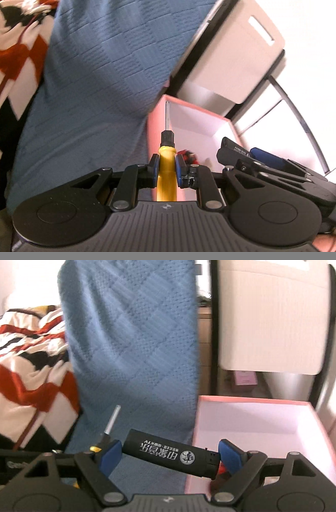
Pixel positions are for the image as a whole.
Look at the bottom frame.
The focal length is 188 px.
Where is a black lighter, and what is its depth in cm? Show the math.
Position in the image: (171, 456)
Edge pixels: (167, 468), (174, 441)
Size in the image = sqrt((174 - 167)^2 + (468 - 441)^2) = 28 px
Physical size ≈ 1.8 cm
Distance from the camera = focal length * physical size / size in the image = 188 * 1.8 / 28 = 12.1 cm
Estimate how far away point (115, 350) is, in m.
0.413
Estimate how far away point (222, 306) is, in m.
0.323
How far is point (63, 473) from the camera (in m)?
0.076
